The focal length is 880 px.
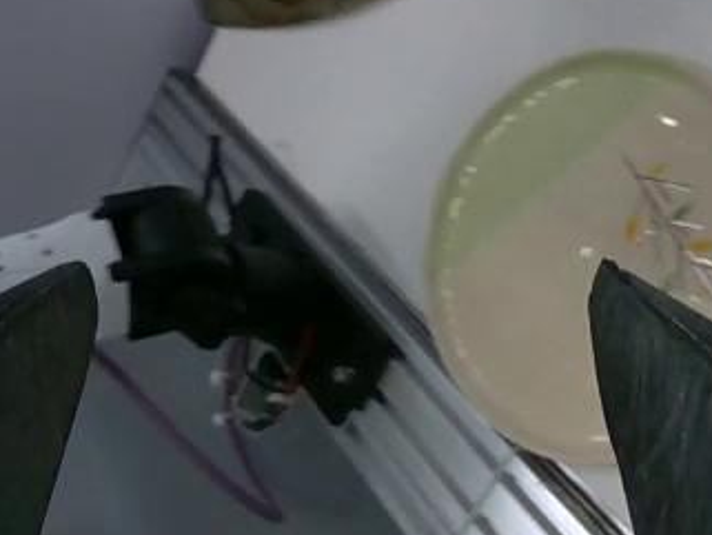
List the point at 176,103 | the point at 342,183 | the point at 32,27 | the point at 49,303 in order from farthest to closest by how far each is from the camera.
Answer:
the point at 176,103 > the point at 32,27 > the point at 342,183 > the point at 49,303

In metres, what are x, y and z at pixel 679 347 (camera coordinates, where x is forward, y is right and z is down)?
(0.105, 0.039, 0.009)

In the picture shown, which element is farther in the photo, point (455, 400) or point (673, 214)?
point (455, 400)

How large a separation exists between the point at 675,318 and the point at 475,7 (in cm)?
45.5

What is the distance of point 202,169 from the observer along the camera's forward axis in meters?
0.737

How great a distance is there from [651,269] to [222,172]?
1.283ft

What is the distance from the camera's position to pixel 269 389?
2.015 ft

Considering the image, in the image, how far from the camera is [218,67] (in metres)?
0.750

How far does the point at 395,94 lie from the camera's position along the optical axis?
1.902ft

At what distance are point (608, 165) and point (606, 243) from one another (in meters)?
0.040

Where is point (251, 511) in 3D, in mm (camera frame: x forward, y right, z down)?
(640, -74, 171)

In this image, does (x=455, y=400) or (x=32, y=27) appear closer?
(x=455, y=400)

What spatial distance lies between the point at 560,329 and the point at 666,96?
13.1 centimetres

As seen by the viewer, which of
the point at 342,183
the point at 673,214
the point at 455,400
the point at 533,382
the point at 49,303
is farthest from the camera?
the point at 342,183

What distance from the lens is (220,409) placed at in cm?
67.3

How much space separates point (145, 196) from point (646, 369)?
0.452 meters

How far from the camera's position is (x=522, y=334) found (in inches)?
18.75

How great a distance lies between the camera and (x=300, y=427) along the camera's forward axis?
2.003ft

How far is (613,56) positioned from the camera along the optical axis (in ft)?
1.480

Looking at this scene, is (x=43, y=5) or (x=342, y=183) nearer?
(x=342, y=183)

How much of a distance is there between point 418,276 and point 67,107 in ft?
1.335

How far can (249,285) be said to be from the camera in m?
0.561

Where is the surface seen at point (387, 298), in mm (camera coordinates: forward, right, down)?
(561, 20, 19)
